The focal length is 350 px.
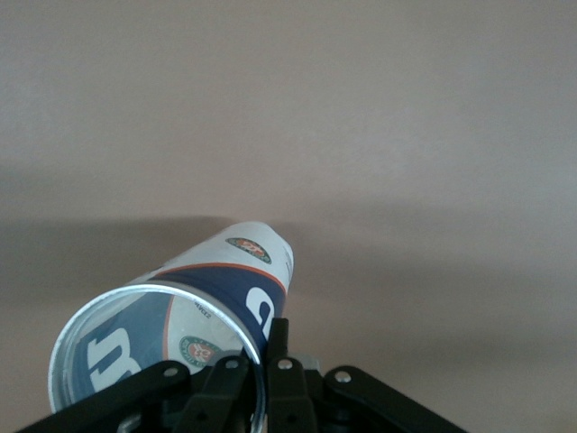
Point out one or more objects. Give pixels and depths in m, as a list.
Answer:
- tilted tennis can (194, 311): 0.192 m

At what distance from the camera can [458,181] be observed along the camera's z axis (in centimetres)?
42.4

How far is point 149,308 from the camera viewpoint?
0.577ft

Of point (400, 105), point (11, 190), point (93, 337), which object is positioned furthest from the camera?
point (400, 105)

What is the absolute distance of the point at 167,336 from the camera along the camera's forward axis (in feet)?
0.594

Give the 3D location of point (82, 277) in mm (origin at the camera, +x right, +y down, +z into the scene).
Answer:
(-201, 55, 334)

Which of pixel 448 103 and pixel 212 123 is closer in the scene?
pixel 212 123

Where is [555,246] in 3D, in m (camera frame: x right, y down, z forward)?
(0.367, 0.037, 0.480)

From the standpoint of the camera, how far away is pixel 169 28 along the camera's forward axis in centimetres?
31.8

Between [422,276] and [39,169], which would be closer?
[39,169]

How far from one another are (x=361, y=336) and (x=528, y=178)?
0.299 meters

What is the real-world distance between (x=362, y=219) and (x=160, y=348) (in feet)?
0.906

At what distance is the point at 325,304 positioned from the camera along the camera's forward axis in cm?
40.5

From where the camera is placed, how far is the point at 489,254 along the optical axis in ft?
1.490

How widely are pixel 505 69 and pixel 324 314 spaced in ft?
1.192

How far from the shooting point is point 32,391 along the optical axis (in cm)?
33.9

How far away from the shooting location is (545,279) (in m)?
0.486

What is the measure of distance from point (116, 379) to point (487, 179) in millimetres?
444
